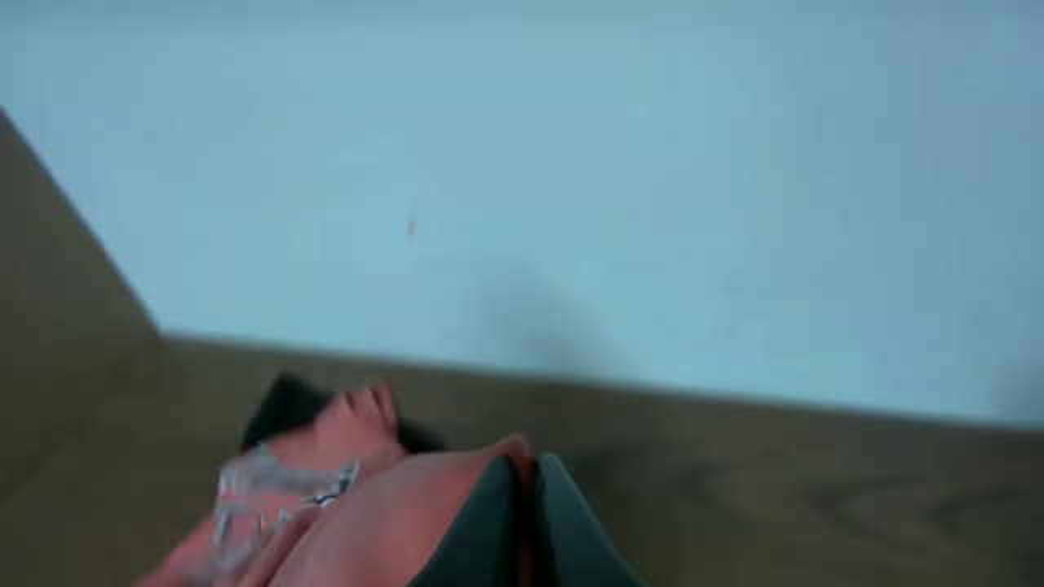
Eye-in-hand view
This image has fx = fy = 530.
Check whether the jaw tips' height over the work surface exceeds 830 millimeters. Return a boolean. False
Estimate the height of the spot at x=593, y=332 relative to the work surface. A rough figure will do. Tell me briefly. Measured up from the work surface, the spot at x=593, y=332 is at 69 millimeters.
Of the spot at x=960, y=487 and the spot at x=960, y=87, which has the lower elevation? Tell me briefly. Of the spot at x=960, y=487 and the spot at x=960, y=87, the spot at x=960, y=487 is lower.
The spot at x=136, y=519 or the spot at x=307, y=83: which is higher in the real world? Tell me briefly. Of the spot at x=136, y=519 and the spot at x=307, y=83, the spot at x=307, y=83 is higher.
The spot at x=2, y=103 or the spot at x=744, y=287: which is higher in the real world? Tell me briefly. Of the spot at x=2, y=103 and the spot at x=744, y=287, the spot at x=2, y=103 is higher.
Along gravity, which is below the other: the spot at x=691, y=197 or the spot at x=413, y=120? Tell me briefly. Of the spot at x=691, y=197 and the spot at x=413, y=120, the spot at x=691, y=197 is lower.
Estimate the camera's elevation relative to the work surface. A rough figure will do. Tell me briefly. The lens's height over the work surface is 429 millimeters.
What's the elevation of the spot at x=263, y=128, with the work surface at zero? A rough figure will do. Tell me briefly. The spot at x=263, y=128 is 260 millimeters above the work surface.
